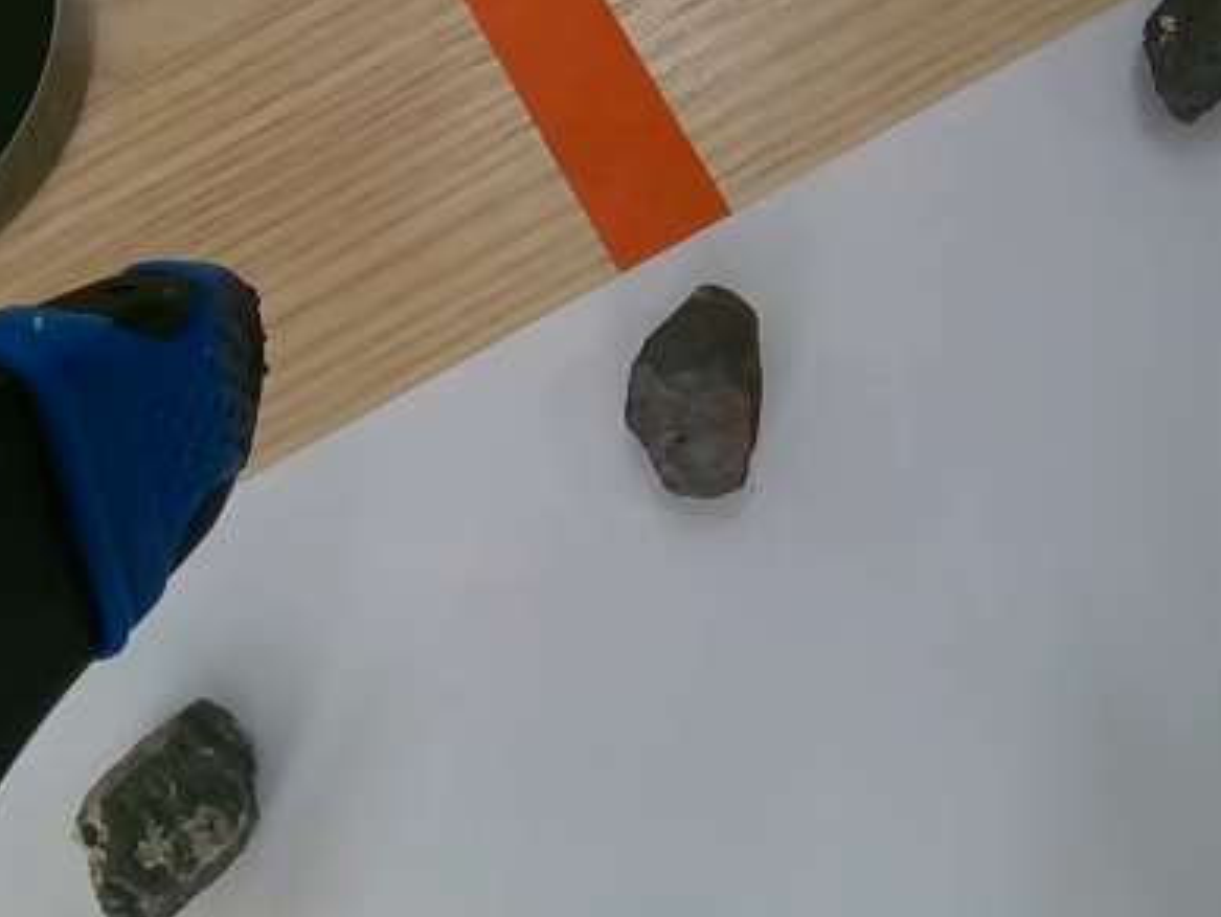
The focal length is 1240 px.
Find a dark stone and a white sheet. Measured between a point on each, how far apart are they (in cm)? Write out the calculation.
Dark stone: at (692, 387), depth ≈ 16.1 cm
White sheet: at (987, 730), depth ≈ 17.7 cm
Difference in the image plane ≈ 6.6 cm
Depth difference = 17.7 - 16.1 = 1.6 cm
Distance = √(difference in the image plane² + depth difference²) = √(6.6² + 1.6²) = 6.8 cm
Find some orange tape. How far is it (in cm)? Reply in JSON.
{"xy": [629, 164], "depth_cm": 19.5}
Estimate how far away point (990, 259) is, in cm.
19.1
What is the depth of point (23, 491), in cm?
8.1
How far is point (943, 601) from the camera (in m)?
0.180
